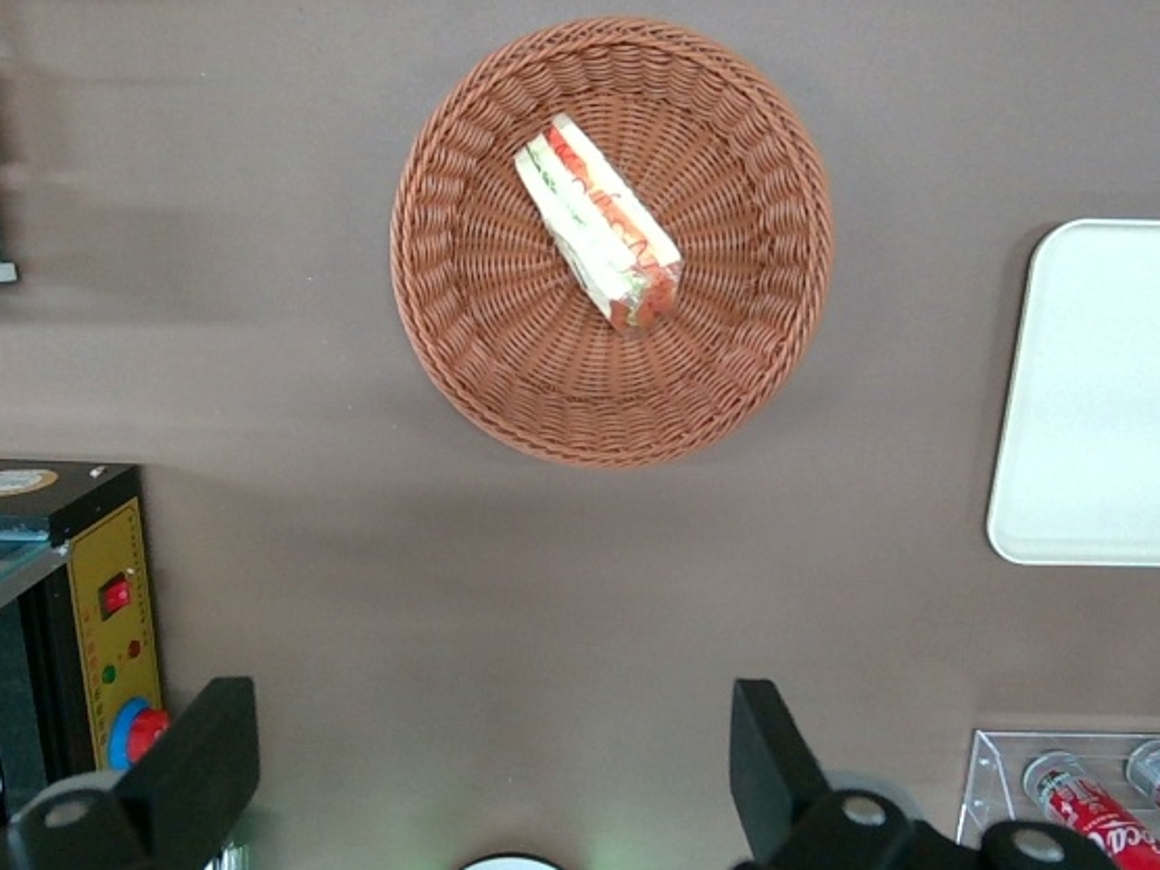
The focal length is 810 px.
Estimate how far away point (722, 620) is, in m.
0.662
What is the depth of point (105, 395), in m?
0.622
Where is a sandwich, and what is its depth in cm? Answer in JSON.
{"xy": [597, 224], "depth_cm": 49.3}
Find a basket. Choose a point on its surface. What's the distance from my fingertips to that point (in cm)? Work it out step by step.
Where the fingertips would meet: pixel (500, 691), depth ≈ 16.3 cm
Basket: pixel (495, 320), depth ≈ 59.2 cm
Ahead = object depth - fingertip depth = 59.2 - 16.3 = 42.9 cm
Right of the fingertips ≈ -3.5 cm
Down from the fingertips ≈ -13.4 cm
Total distance = √(ahead² + right² + down²) = √(42.9² + (-3.5)² + (-13.4)²) = 45.1 cm
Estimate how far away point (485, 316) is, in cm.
59.0
